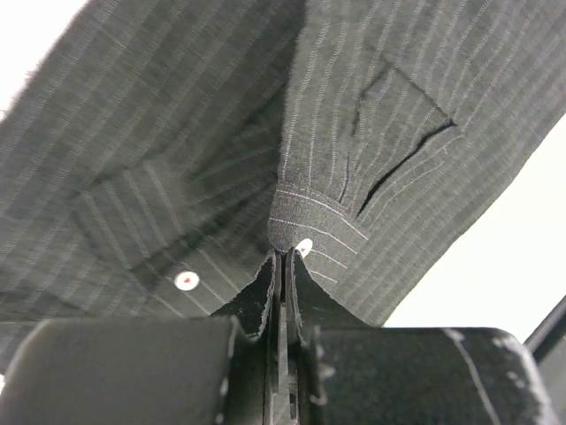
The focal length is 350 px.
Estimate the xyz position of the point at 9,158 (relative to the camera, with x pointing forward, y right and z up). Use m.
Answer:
(0.163, -0.133, 0.027)

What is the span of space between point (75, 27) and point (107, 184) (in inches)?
2.91

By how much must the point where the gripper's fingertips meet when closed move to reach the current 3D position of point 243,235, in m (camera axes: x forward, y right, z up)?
(0.053, -0.024, 0.006)

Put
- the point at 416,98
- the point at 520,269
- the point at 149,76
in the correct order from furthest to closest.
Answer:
1. the point at 520,269
2. the point at 416,98
3. the point at 149,76

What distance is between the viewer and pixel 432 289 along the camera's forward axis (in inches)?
10.57

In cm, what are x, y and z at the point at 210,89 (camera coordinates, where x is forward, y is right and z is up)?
(18.1, -4.0, 6.5)

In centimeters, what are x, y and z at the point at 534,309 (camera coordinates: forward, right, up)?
(30.7, 22.1, -8.6)

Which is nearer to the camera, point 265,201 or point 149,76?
point 149,76

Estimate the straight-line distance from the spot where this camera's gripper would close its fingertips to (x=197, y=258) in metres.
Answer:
0.064

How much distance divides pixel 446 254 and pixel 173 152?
8.18 inches

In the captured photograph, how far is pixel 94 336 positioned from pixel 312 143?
15.8cm

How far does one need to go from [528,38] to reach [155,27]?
21.3 centimetres

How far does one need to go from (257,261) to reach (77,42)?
0.145 m

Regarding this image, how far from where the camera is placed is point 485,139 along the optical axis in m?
0.223

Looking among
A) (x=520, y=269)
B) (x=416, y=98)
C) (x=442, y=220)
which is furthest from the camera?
(x=520, y=269)

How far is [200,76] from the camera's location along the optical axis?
17.8cm

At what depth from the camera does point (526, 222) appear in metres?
0.275

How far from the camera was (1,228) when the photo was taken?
0.169 metres

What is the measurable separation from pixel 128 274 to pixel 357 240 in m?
0.137

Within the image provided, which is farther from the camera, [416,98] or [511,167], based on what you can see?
[511,167]

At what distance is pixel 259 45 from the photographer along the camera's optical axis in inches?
7.03

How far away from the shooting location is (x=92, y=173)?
177mm

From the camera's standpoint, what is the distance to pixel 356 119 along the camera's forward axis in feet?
0.626

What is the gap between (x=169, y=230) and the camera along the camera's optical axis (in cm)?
18.8

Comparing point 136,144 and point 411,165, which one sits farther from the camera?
point 411,165

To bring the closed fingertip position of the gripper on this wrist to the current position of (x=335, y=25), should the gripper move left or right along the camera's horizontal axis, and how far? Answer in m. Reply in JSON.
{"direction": "right", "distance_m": 0.025}

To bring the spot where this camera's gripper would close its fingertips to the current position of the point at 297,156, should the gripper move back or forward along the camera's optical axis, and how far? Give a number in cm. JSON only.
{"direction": "forward", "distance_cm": 2.7}
